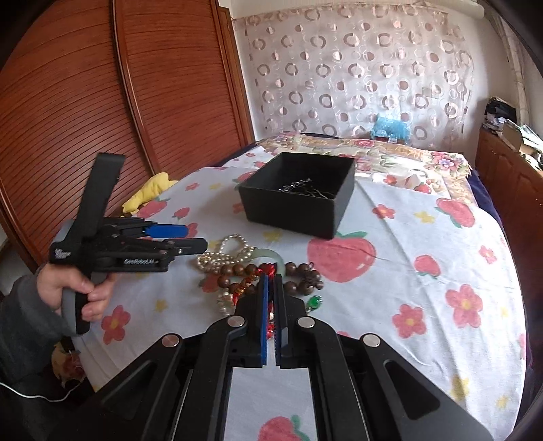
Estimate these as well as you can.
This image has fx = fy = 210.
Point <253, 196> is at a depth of 0.260 m.
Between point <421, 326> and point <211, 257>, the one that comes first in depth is point <421, 326>.
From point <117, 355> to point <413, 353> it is 0.291 m.
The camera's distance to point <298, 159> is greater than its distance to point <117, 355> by 0.178 m.
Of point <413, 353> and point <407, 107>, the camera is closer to point <413, 353>.
